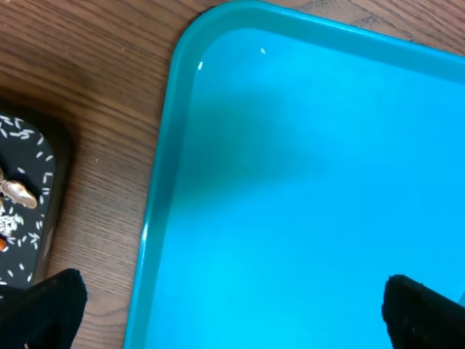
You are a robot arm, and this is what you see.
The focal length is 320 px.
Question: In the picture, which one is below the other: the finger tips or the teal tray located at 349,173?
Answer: The finger tips.

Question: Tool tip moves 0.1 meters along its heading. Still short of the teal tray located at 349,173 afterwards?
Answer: Yes.

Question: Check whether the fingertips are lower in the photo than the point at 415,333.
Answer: No.

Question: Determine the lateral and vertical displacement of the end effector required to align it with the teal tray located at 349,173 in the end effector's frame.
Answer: Right by 8.7 centimeters, down by 3.2 centimeters.

